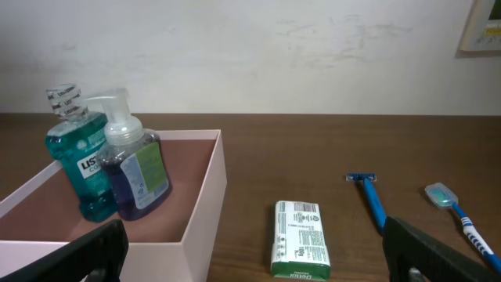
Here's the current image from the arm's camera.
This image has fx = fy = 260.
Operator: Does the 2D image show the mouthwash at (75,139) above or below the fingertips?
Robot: above
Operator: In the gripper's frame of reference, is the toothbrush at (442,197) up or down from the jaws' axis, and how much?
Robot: 13.3 cm down
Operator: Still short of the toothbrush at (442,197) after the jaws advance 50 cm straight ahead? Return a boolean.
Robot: false
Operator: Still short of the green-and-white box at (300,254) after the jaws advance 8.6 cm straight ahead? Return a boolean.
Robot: true
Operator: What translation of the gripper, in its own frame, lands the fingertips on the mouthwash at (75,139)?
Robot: 19.4 cm left, 4.5 cm down, 18.3 cm forward
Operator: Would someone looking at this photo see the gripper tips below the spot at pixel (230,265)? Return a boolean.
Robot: false
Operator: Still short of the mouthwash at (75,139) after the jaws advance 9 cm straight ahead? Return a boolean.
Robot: true
